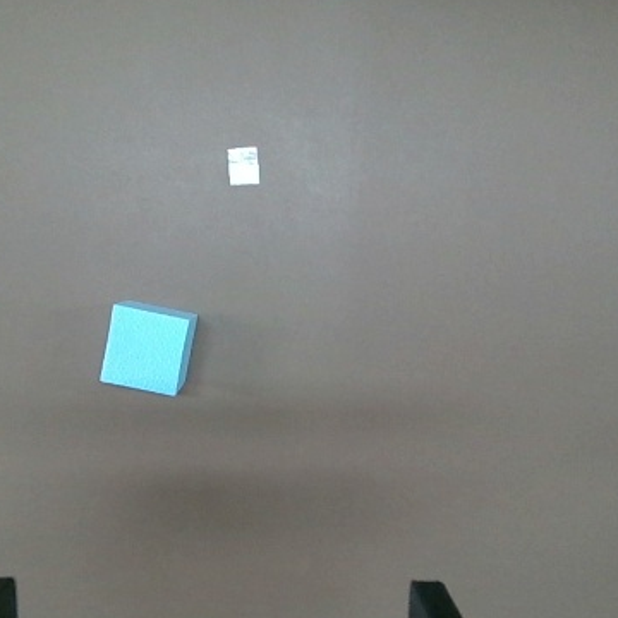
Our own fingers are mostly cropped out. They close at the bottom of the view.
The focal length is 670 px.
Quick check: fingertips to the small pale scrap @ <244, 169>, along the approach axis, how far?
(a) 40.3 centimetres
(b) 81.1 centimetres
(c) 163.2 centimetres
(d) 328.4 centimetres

a

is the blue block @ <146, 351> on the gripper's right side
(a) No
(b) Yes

a

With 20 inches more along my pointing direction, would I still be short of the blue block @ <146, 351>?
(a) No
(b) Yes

a

